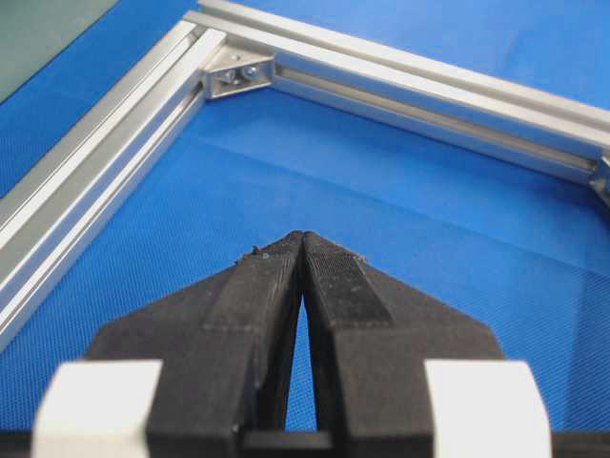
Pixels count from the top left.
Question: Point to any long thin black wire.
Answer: I can't find the long thin black wire in this picture.

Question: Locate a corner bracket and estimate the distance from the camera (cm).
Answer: (236, 74), 33.4 cm

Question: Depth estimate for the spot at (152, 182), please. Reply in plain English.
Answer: Its depth is about 29.3 cm.

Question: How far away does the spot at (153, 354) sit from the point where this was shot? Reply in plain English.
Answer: Somewhere near 7.1 cm.

